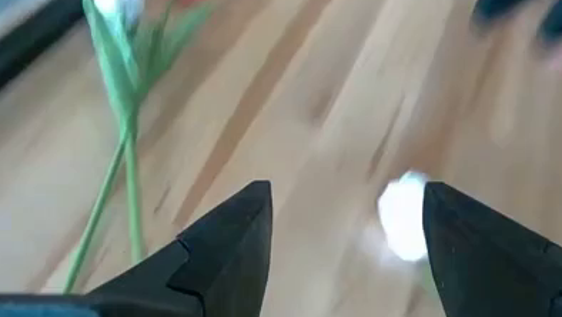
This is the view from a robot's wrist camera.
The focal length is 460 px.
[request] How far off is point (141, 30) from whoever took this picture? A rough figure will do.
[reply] Point (141, 30) has a depth from the camera of 33 centimetres.
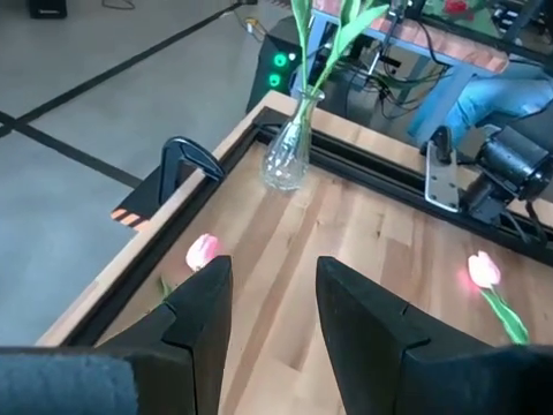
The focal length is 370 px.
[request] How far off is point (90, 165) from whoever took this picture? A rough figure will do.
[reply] Point (90, 165) has a depth from the camera of 169 centimetres.
